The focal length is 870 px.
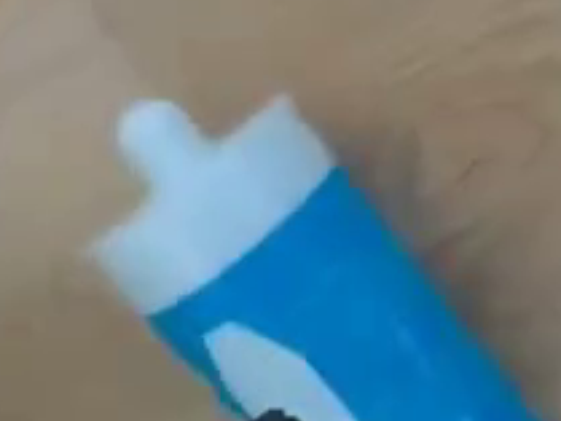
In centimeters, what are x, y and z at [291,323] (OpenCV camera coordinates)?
(0.2, 2.1, 16.2)

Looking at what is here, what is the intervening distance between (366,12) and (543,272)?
74 mm

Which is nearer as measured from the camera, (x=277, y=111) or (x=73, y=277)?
(x=277, y=111)

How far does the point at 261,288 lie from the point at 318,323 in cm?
1.3

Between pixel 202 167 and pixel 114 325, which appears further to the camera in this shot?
pixel 114 325

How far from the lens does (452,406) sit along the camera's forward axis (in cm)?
17.0

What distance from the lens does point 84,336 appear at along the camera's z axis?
0.698ft

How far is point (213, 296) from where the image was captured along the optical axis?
0.16 metres

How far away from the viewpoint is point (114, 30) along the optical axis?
0.20 metres

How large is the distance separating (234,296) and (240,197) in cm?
1.8

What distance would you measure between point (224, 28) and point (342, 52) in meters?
0.03

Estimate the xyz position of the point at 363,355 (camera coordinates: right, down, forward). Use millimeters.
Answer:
(16, 28, 165)

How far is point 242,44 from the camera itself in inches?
7.65

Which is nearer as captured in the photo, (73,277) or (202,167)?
(202,167)

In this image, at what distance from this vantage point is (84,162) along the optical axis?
20.3 centimetres

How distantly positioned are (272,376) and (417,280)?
0.04 metres

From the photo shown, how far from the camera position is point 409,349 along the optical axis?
0.550ft

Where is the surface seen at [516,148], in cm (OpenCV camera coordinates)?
(5.5, -1.4, 19.6)

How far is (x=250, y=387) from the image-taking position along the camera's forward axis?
0.17m

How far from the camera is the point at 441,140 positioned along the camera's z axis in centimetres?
19.7

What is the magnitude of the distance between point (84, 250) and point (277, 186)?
6.3 cm
